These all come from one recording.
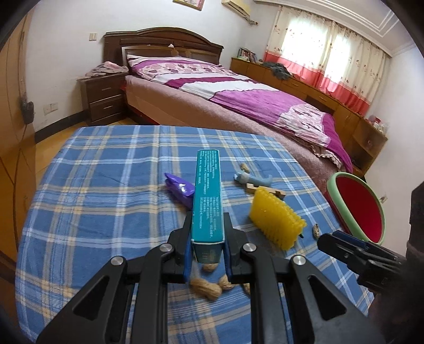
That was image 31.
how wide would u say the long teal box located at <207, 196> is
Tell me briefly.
Looks like 2.0 centimeters.
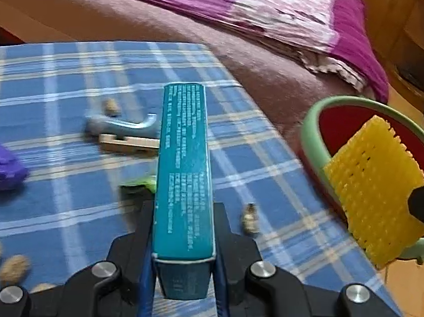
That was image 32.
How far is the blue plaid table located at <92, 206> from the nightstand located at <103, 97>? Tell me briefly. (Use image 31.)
Close to 151.7 centimeters.
